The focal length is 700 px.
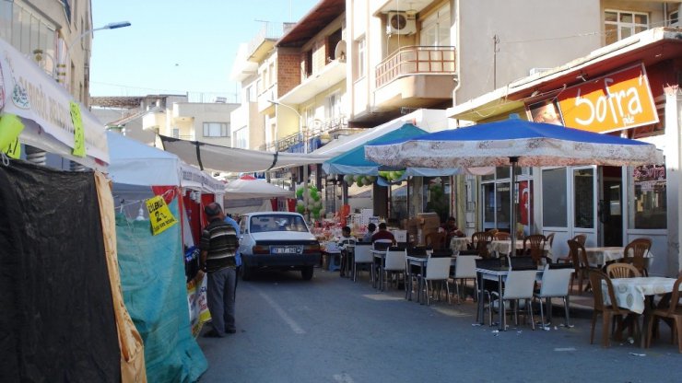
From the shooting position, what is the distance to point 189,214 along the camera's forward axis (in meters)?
13.5

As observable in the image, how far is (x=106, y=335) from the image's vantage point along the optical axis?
5.08 m

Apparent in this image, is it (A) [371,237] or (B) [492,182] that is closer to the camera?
(A) [371,237]

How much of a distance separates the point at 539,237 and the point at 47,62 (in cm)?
1501

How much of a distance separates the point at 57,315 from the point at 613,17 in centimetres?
2373

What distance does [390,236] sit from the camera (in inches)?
639

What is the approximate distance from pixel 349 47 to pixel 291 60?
39.7 feet

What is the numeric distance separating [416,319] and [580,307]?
9.54 feet

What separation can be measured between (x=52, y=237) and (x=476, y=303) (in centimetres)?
1017

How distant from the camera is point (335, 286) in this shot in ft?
53.0

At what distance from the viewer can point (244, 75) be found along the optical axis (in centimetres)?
5516

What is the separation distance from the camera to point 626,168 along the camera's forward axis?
584 inches

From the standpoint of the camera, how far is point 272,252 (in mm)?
16375

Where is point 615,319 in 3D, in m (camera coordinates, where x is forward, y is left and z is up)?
(9.73, -3.83, -1.78)

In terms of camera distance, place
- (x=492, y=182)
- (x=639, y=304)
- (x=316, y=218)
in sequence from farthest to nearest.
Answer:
(x=316, y=218), (x=492, y=182), (x=639, y=304)

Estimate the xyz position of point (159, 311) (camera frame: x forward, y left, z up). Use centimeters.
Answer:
(675, 176, -117)

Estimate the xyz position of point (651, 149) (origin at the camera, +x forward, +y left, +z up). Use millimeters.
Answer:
(10781, -4804, 650)

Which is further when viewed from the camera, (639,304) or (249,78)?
(249,78)

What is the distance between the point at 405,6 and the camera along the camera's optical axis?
81.5 ft

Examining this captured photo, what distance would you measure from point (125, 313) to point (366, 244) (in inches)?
449

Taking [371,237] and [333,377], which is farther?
[371,237]

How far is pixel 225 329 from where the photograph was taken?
400 inches

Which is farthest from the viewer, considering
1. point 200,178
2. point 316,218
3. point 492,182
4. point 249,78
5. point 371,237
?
point 249,78
